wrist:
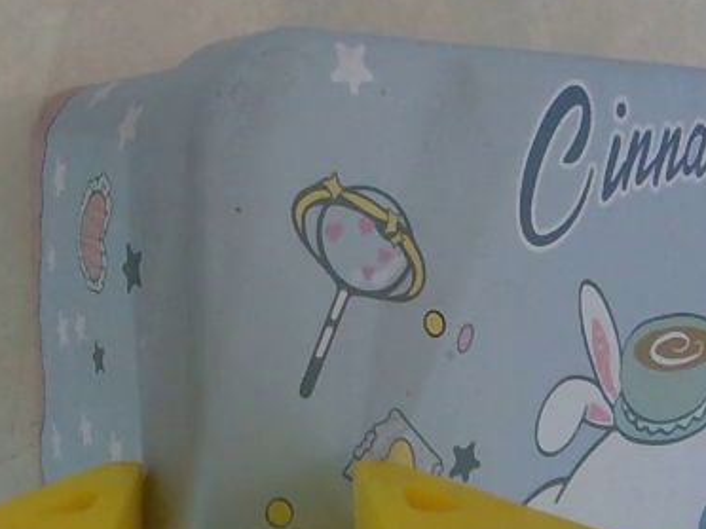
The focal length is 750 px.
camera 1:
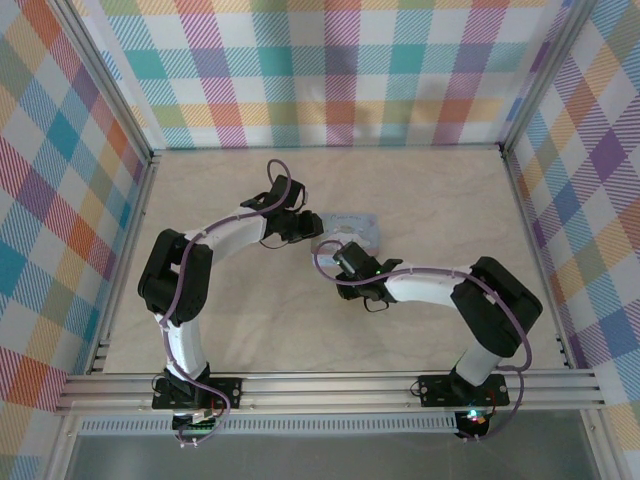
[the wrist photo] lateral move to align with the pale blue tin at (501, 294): Right 3.4 cm
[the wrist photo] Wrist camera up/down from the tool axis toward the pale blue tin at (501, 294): Up
